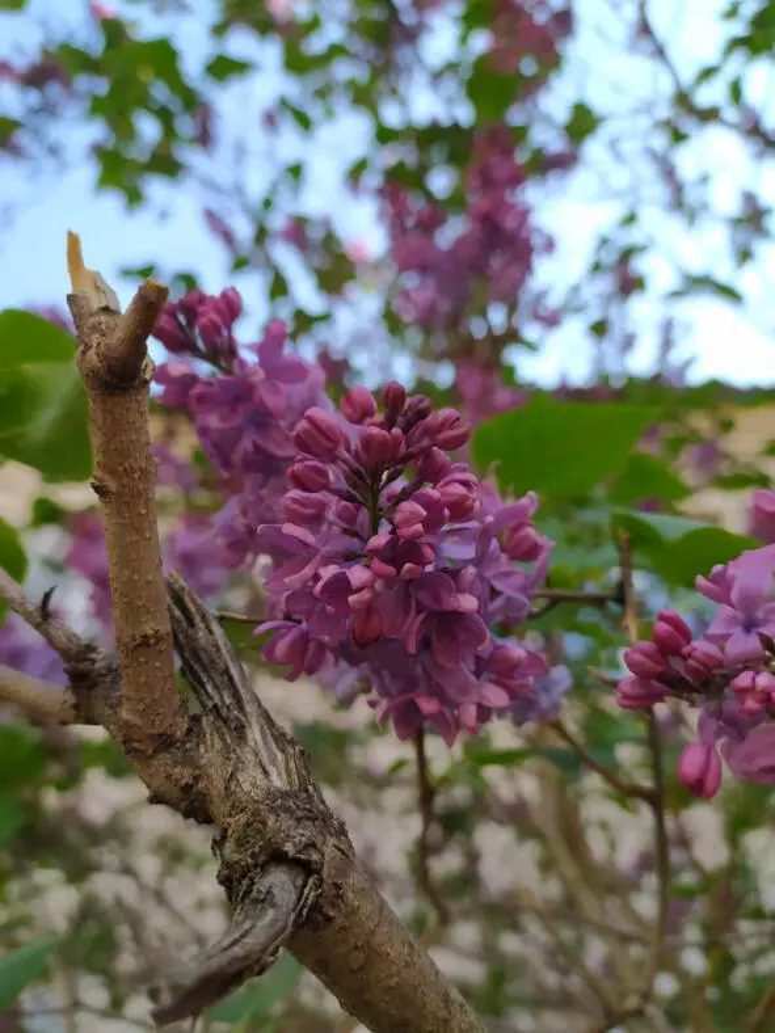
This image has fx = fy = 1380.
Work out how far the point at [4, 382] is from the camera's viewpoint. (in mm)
383 mm.

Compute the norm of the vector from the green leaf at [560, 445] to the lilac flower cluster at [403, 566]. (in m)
0.150 m.

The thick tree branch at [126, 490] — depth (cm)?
28.6 cm.

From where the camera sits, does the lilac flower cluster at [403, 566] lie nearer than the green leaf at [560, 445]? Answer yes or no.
Yes.

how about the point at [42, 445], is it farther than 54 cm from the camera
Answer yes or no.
No.

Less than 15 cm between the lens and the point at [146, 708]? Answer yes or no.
No.

